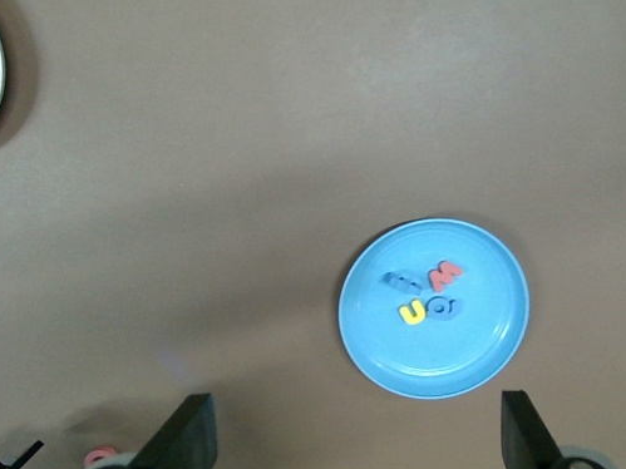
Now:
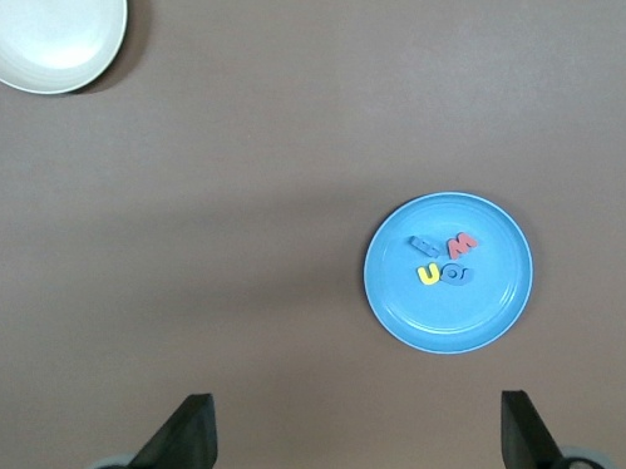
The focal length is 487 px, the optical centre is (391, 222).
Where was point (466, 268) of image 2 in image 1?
[453, 300]
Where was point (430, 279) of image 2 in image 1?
[415, 317]
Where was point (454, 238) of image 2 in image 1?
[436, 269]
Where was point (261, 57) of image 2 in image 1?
[182, 90]
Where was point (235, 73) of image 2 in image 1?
[153, 113]
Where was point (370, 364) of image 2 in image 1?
[360, 419]
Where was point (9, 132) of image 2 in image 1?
out of view
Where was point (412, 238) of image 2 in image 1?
[388, 275]
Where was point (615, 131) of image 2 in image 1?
[598, 125]
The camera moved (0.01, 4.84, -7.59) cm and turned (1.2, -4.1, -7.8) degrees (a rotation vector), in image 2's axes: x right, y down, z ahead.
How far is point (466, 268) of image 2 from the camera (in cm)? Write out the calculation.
Same point in image 1: (453, 300)
Lens distortion: small
With the camera's turn undone = (453, 300) rotated by (-1.2, 4.1, 7.8) degrees = (477, 322)
Parallax in y = 322 − 268 = 54 px
Pixels from centre = 322 − 222 = 100 px
Depth = (focal length × move down − pixels from centre × move ahead) ÷ parallax = (487 × 4.84 − 100 × (-7.59)) ÷ 54 = (2357.08 − (-759)) ÷ 54 = 3116.08 ÷ 54 = 57.7 cm
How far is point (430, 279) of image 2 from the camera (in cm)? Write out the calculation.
Same point in image 1: (415, 317)
Lens distortion: small
With the camera's turn undone = (415, 317) rotated by (-1.2, 4.1, 7.8) degrees = (436, 333)
Parallax in y = 333 − 279 = 54 px
Pixels from centre = 333 − 222 = 111 px
Depth = (focal length × move down − pixels from centre × move ahead) ÷ parallax = (487 × 4.84 − 111 × (-7.59)) ÷ 54 = (2357.08 − (-842.49)) ÷ 54 = 3199.57 ÷ 54 = 59.3 cm
